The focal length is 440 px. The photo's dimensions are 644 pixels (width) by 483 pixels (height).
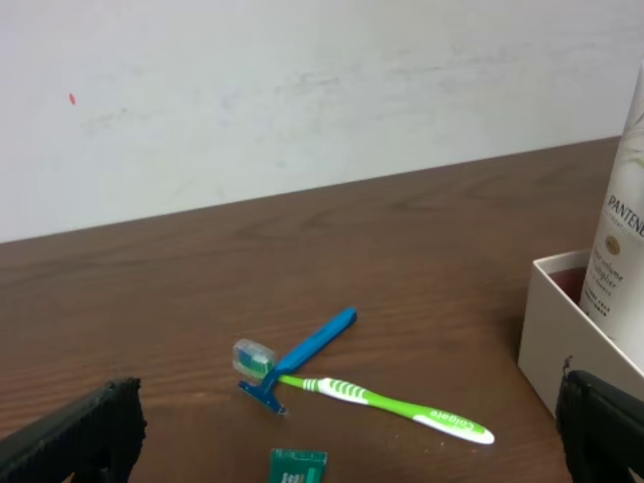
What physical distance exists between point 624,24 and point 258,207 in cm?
55.5

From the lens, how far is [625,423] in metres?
0.064

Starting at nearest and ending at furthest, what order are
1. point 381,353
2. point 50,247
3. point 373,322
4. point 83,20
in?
point 381,353, point 373,322, point 83,20, point 50,247

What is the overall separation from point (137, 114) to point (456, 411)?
0.488 m

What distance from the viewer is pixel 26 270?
52.6cm

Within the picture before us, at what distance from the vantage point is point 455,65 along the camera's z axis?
56.4 centimetres

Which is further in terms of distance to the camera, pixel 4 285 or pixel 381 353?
pixel 4 285

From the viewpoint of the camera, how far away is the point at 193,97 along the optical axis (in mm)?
542

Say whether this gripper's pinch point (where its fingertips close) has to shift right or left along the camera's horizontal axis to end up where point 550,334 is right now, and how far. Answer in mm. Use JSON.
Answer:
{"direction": "right", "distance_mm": 134}

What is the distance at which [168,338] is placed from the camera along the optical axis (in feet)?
1.266

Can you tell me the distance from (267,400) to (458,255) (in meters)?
0.241

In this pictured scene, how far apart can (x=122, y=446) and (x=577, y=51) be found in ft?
2.275

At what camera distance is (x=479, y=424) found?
0.272m

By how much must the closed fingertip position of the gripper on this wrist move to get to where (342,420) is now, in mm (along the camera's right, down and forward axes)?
(11, 86, 195)

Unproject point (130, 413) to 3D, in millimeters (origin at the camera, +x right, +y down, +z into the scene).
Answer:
(-40, 36, 92)

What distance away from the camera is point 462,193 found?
1.813ft

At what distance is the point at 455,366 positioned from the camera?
315 millimetres

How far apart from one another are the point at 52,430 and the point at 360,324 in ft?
1.018

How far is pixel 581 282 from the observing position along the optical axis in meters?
0.264

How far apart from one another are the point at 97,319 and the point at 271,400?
8.65 inches

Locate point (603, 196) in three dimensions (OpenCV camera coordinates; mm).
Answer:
(334, -53, 499)

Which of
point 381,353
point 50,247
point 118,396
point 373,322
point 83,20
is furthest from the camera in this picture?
point 50,247

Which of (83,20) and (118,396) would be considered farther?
(83,20)

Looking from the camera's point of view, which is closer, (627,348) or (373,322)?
(627,348)

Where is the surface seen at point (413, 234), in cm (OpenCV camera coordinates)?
(10.3, -0.8, 48.4)

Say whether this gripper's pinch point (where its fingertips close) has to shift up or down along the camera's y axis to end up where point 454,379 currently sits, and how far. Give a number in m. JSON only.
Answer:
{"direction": "down", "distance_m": 0.064}

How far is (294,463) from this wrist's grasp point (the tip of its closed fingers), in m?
0.194
